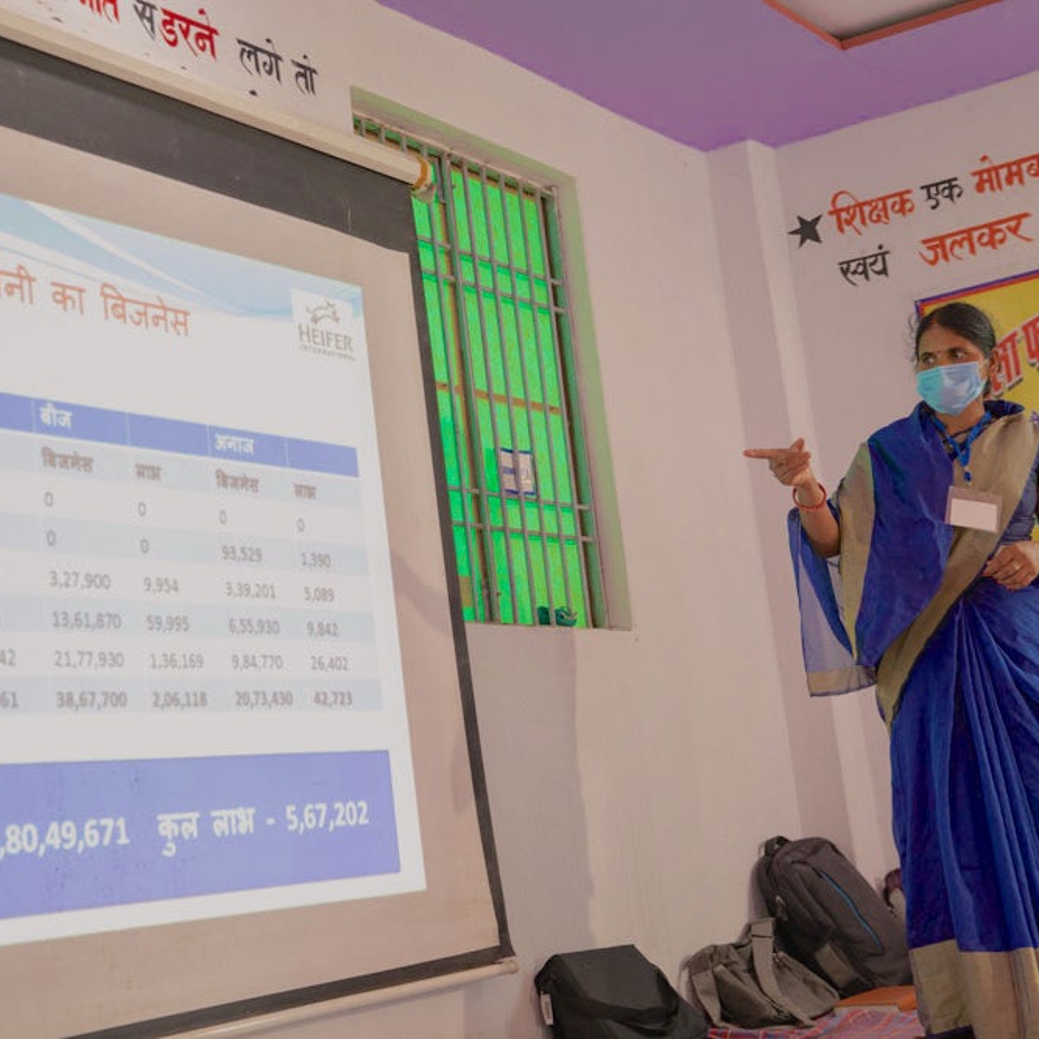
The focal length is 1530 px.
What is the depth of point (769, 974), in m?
3.674
